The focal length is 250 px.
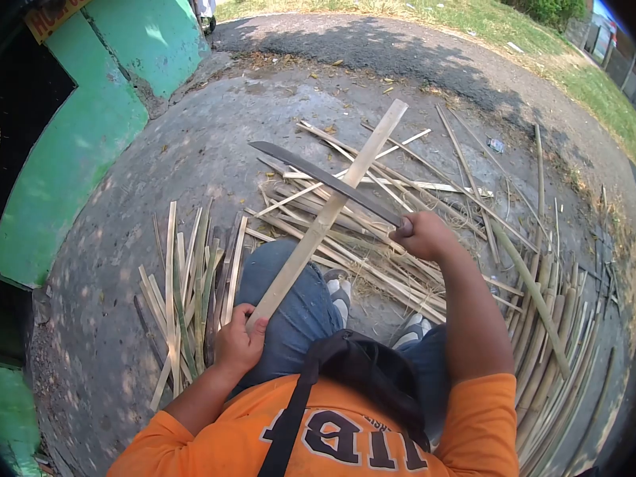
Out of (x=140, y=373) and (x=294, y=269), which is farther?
(x=140, y=373)

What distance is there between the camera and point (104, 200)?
100.9cm

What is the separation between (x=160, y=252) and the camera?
866mm

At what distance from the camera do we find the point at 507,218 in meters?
0.843

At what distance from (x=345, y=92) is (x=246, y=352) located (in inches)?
54.33

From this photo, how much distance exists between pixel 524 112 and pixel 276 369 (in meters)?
1.872

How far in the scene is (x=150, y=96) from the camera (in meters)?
1.202

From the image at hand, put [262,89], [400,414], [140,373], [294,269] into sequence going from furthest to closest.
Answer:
[262,89] > [140,373] > [294,269] > [400,414]

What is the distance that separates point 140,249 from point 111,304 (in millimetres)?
301

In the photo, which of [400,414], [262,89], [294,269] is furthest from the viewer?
[262,89]

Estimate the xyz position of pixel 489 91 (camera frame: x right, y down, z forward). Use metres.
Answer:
(1.090, -0.937, 1.049)

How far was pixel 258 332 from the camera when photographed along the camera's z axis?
0.380 m

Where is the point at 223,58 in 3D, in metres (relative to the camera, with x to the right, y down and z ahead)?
(-0.774, -1.506, 1.513)

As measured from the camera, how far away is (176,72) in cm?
136.3

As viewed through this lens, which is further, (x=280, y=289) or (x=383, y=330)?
(x=383, y=330)

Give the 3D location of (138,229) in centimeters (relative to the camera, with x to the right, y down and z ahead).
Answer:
(-85.2, -4.6, 93.5)

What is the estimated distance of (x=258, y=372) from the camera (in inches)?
15.30

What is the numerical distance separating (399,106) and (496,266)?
762 millimetres

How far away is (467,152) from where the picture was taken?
39.27 inches

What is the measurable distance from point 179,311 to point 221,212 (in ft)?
1.391

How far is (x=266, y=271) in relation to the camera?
422 millimetres

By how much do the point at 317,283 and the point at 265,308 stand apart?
0.373 feet
